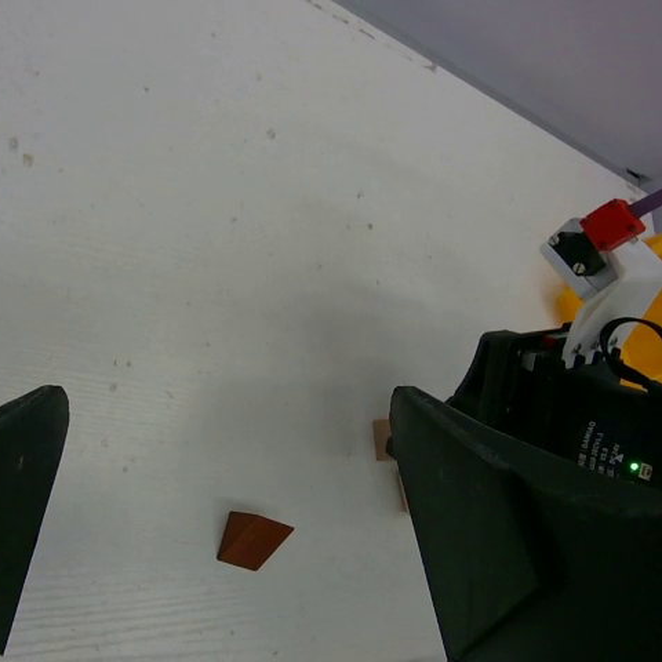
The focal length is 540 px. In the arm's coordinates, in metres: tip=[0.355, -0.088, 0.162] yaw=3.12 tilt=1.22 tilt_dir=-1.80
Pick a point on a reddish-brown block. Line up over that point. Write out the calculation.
Reddish-brown block: pixel (251, 538)
Spot straight below the gripper: (78, 467)
Gap right in the picture ~ 0.103 m
Gap up in the picture ~ -0.038 m
Picture right, in the arm's axes = (cos(yaw), sin(yaw)) = (cos(3.12), sin(3.12)) = (-1.000, 0.022)
Picture up, in the arm's axes = (-sin(yaw), cos(yaw)) = (-0.022, -1.000)
Move = gap right * picture right + gap up * picture up = 0.103 * (-1.000, 0.022) + (-0.038) * (-0.022, -1.000) = (-0.102, 0.040) m
New position = tip + move = (0.355, -0.088) + (-0.102, 0.040) = (0.253, -0.048) m
Length of the move = sqrt((-0.102)**2 + 0.040**2) = 0.110 m
Already lined up (within 0.02 m)? 0.110 >= 0.02, so no
